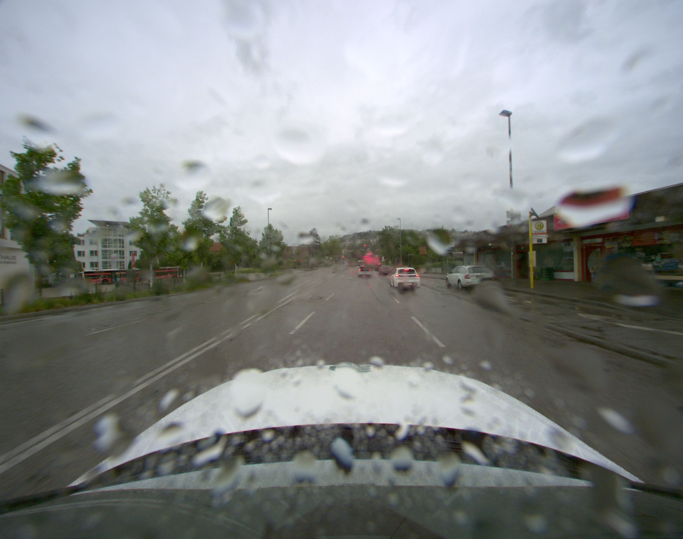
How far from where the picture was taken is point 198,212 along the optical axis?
1966cm

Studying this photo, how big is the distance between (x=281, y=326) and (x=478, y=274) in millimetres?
11957

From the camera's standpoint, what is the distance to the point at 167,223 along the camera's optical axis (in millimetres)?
15460

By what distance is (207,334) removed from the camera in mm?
5837

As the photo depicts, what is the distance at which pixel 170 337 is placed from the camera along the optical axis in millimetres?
5714

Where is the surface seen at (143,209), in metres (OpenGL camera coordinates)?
(-11.63, 3.30, -14.64)

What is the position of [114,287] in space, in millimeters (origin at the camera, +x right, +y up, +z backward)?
(-11438, -953, -12620)

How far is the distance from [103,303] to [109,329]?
6071mm

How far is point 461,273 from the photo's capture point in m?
15.2

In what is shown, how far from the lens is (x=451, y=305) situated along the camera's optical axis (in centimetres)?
950

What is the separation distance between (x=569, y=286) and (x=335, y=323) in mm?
12527

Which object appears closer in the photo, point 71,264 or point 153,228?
point 153,228

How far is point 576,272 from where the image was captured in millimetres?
15622

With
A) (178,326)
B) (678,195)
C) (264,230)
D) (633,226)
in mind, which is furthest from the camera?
(264,230)

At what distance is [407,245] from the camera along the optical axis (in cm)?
5171

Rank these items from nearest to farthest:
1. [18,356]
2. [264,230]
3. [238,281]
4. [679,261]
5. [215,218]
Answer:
1. [18,356]
2. [679,261]
3. [215,218]
4. [238,281]
5. [264,230]

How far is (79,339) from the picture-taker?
18.4 ft

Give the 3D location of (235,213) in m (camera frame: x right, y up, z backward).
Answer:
(-10.86, 5.28, -25.05)

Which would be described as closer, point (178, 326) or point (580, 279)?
point (178, 326)

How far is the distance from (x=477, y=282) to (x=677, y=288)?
727cm

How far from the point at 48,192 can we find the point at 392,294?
14.4 metres

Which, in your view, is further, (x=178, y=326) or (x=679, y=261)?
(x=679, y=261)

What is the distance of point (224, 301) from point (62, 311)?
212 inches
